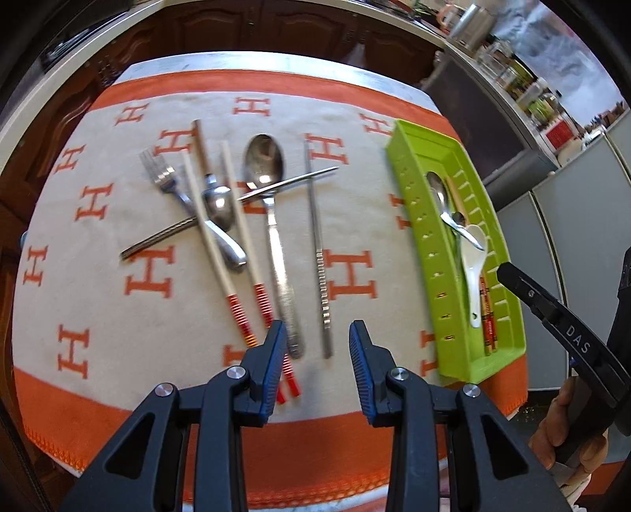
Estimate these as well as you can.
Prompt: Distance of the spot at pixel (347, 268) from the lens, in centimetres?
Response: Maybe 21.4 centimetres.

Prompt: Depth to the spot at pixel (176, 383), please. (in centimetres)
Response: About 14.8 centimetres.

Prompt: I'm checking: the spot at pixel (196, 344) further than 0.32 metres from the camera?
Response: No

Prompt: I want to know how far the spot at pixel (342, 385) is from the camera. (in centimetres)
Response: About 18.0 centimetres from the camera.

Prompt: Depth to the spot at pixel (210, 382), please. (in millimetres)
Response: It's 74 millimetres away.

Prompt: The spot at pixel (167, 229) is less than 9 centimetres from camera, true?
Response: No

